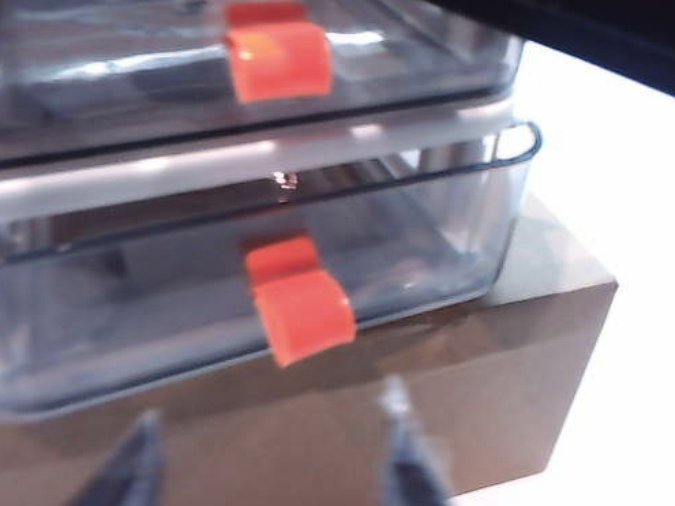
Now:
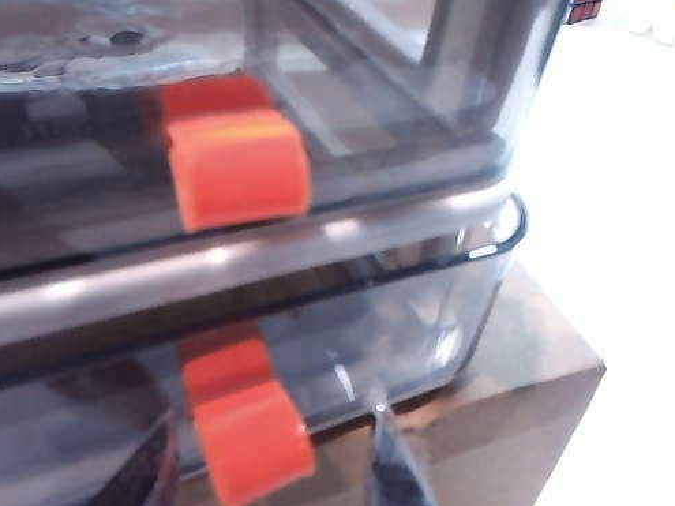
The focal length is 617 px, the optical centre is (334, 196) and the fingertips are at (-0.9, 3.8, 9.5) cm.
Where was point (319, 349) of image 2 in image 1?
[360, 251]
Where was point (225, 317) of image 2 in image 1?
[278, 203]
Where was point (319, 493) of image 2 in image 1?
[360, 380]
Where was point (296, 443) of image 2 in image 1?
[341, 312]
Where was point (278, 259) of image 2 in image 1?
[315, 148]
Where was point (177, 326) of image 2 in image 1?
[237, 208]
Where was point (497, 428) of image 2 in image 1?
[521, 335]
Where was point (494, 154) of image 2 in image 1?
[496, 74]
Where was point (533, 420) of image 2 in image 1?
[556, 329]
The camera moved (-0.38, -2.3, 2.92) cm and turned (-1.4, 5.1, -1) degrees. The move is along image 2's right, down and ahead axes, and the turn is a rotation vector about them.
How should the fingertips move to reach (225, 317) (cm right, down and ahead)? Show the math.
In image 1: (278, 203)
Lens distortion: small
With the camera's turn undone = (278, 203) rotated by (1.4, -5.1, 1) degrees = (222, 186)
Parallax in y = 186 - 317 = -131 px
Pixels from centre = 186 - 196 = -10 px
Depth = (focal length * move down - pixels from centre * move ahead) / parallax = (617 * (-2.3) - (-10) * 2.92) / (-131) = (-1419.1 - (-29.2)) / (-131) = -1389.9 / (-131) = 10.6 cm
Right of the camera = (x - centre x) * depth / focal length = (225 - 334) * 10.6 / 617 = -1.9 cm
Down from the camera = (y - centre y) * depth / focal length = (317 - 196) * 10.6 / 617 = 2.1 cm
From the fingertips = (right, down, depth) - fingertips = (-1.9, 2.1, 10.6) - (-0.9, 3.8, 9.5) = (-1.0, -1.7, 1.1) cm
Between the fingers? no
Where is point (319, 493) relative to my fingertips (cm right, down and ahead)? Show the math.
In image 1: (360, 380)
Lens distortion: small
With the camera's turn undone = (360, 380) rotated by (1.4, -5.1, 1) degrees = (302, 364)
Parallax in y = 364 - 493 = -129 px
Pixels from centre = 364 - 196 = 168 px
Depth = (focal length * move down - pixels from centre * move ahead) / parallax = (617 * (-2.3) - 168 * 2.92) / (-129) = (-1419.1 - 490.56) / (-129) = -1909.66 / (-129) = 14.8 cm
Right of the camera = (x - centre x) * depth / focal length = (319 - 334) * 14.8 / 617 = -0.4 cm
Down from the camera = (y - centre y) * depth / focal length = (493 - 196) * 14.8 / 617 = 7.1 cm
From the fingertips = (right, down, depth) - fingertips = (-0.4, 7.1, 14.8) - (-0.9, 3.8, 9.5) = (0.5, 3.3, 5.3) cm
Between the fingers? no
